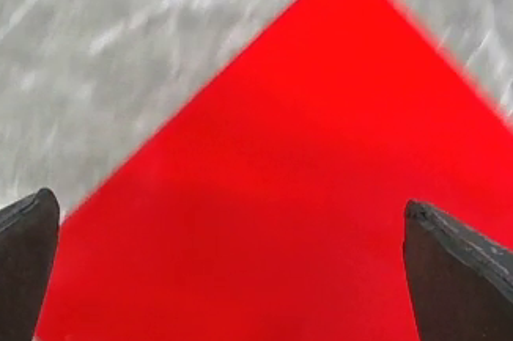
Compared with the fingertips, the box at (x=317, y=261) sits off to the side by 1.4 in to the right.
The approach depth from the fingertips to the box at (x=317, y=261) is about 2.2 in.
